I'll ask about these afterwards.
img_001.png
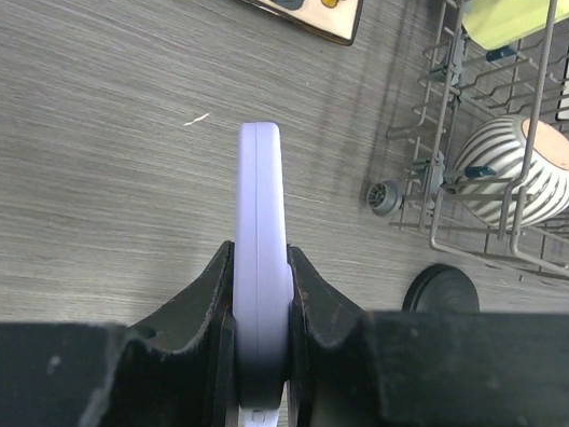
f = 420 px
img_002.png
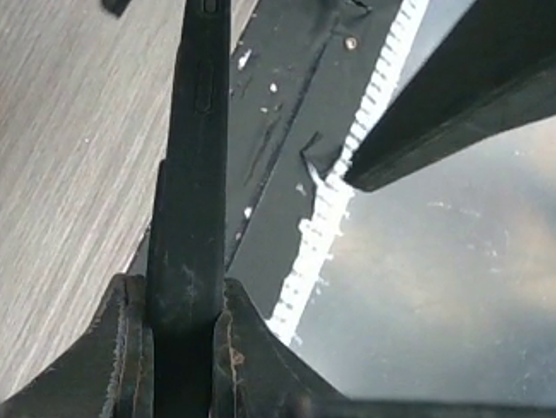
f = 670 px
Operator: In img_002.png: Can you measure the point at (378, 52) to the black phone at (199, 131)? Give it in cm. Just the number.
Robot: 40
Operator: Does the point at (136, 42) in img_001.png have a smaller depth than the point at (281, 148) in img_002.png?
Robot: Yes.
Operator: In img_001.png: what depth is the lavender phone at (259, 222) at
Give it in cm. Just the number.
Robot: 11
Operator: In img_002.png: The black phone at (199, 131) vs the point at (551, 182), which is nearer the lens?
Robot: black phone at (199, 131)
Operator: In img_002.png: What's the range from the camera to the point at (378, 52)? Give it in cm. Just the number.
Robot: 51
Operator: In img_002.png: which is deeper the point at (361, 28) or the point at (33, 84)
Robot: point at (361, 28)
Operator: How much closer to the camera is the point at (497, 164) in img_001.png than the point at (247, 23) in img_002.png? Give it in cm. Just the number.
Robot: 9
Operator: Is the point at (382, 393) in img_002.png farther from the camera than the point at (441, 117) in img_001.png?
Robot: Yes.
